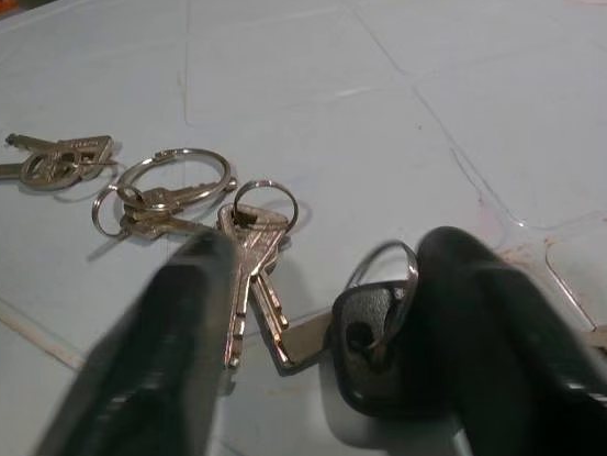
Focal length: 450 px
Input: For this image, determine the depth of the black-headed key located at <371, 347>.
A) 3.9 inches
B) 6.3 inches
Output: A
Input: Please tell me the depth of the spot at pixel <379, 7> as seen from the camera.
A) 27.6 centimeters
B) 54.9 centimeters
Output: A
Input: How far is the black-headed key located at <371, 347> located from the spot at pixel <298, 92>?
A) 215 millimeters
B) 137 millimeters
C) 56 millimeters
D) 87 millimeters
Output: B
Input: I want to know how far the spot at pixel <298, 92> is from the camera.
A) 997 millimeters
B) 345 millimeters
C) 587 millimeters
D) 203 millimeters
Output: D
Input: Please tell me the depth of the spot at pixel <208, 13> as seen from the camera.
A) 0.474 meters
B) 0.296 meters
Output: B
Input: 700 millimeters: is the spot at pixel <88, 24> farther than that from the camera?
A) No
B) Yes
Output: A
